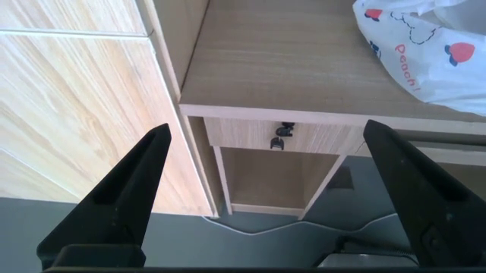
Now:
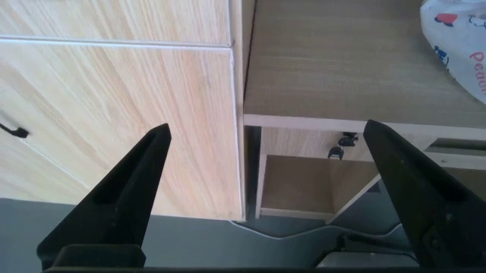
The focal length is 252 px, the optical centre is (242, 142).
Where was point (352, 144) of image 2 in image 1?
[289, 134]
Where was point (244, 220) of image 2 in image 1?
[216, 216]
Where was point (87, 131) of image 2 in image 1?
[37, 122]
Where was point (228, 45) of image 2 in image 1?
[145, 35]
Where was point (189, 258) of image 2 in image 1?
[161, 254]
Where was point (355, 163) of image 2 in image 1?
[318, 156]
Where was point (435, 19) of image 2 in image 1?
[365, 14]
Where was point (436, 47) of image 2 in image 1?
[371, 42]
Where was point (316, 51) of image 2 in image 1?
[259, 45]
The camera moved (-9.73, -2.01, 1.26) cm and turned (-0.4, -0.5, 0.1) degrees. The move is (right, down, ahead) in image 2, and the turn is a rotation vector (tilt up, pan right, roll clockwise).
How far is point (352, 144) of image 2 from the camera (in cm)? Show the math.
Same point in image 1: (289, 134)
Lens distortion: small
Corrected for the turn = (289, 134) rotated by (0.4, 0.5, -0.1) degrees = (291, 132)
Shift in x = 291 − 352 = -61 px
Pixels from centre = 291 − 242 = 49 px
Depth = (focal length × move right − pixels from centre × move ahead) / shift = (252 × (-9.73) − 49 × 1.26) / (-61) = (-2451.96 − 61.74) / (-61) = -2513.7 / (-61) = 41.2 cm
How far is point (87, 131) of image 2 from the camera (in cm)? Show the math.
Same point in image 1: (37, 122)
Lens distortion: small
Corrected for the turn = (37, 122) rotated by (0.4, 0.5, -0.1) degrees = (40, 121)
Shift in x = 40 − 87 = -47 px
Pixels from centre = 40 − 242 = -202 px
Depth = (focal length × move right − pixels from centre × move ahead) / shift = (252 × (-9.73) − (-202) × 1.26) / (-47) = (-2451.96 − (-254.52)) / (-47) = -2197.44 / (-47) = 46.8 cm
